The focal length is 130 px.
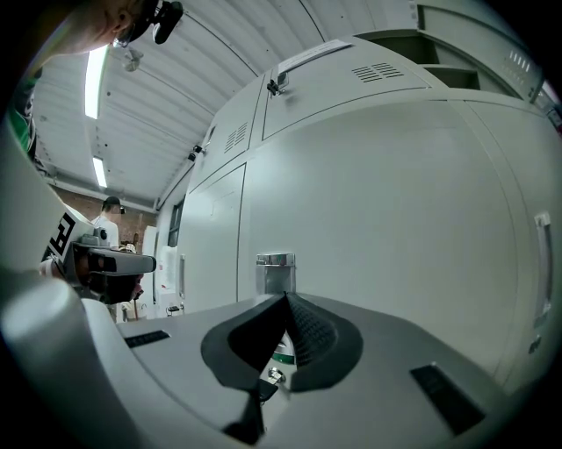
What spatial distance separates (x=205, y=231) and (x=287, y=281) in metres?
0.187

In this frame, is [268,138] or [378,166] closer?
[378,166]

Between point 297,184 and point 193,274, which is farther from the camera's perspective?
point 193,274

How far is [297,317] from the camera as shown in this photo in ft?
0.292

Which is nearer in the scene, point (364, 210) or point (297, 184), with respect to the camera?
point (364, 210)

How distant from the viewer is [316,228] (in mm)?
117

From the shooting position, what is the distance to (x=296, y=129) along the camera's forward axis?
158 millimetres

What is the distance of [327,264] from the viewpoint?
4.16 inches

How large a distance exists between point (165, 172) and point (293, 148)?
11.417 feet

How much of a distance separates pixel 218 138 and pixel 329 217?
0.393 meters

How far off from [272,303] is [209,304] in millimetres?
170

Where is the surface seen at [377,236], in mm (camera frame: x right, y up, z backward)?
(71, -7, -89)

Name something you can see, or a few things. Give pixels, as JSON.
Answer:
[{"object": "green tag", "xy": [278, 356]}]

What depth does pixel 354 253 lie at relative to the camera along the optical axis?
0.314 ft

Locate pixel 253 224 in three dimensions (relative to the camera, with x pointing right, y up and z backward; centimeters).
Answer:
(-3.8, 0.2, -16.2)

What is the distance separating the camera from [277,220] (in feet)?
0.468

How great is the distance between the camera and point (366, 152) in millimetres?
104

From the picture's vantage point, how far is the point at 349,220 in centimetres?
10.3
